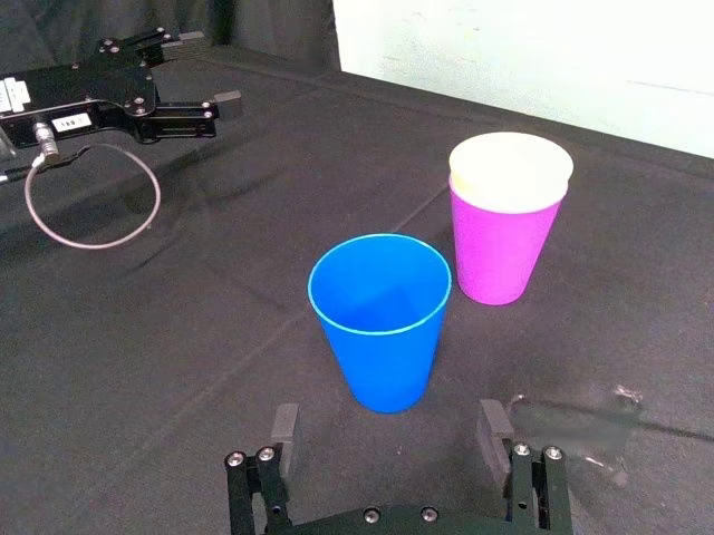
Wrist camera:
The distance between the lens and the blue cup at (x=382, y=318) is 25.3 cm.
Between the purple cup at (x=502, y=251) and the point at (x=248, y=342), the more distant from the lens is the point at (x=248, y=342).
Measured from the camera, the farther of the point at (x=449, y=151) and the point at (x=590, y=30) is the point at (x=590, y=30).
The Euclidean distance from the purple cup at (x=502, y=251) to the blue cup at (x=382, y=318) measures 7.7 cm.
